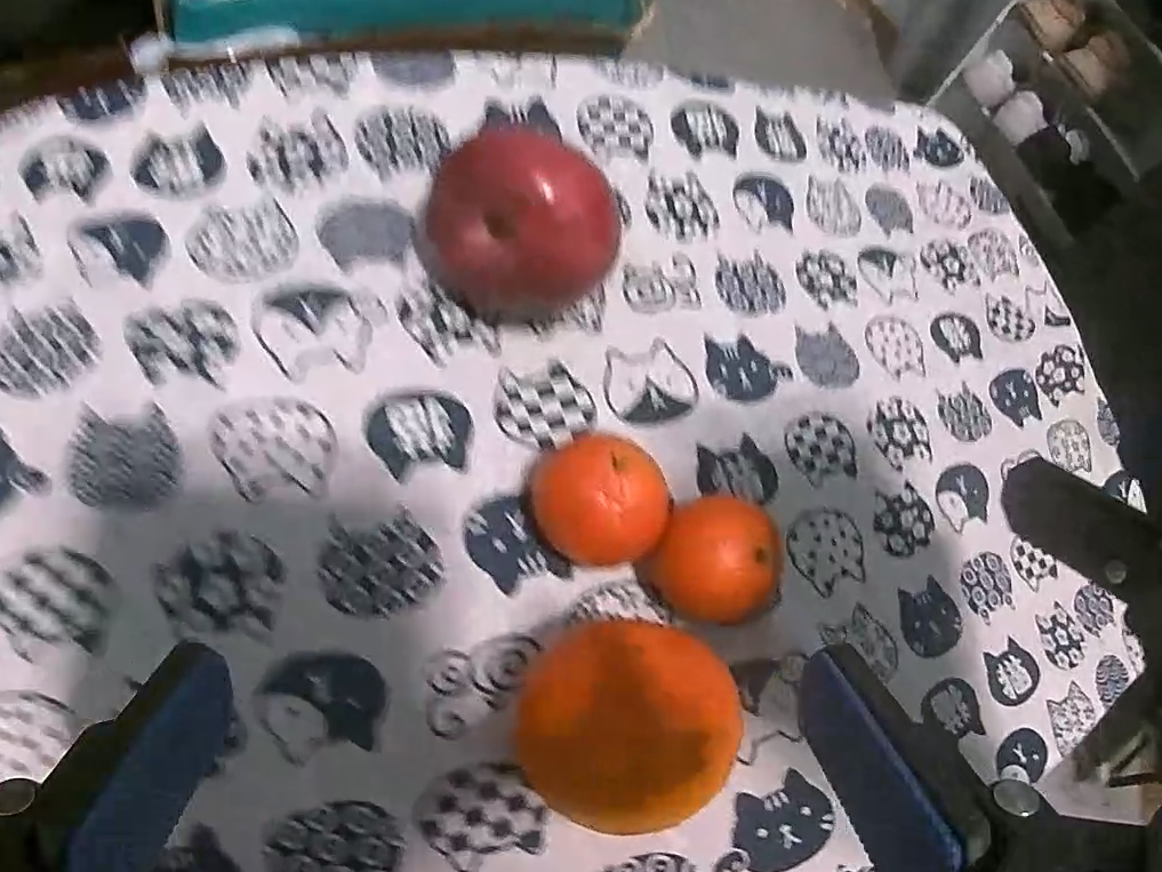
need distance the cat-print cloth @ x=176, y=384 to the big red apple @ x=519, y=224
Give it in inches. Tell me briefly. My estimate is 5.1 in.
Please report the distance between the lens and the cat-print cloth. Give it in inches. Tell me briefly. Approximately 8.6 in.
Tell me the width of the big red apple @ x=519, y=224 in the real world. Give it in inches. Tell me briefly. 2.8 in or so.
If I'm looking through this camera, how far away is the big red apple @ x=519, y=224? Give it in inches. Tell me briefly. Looks like 9.0 in.
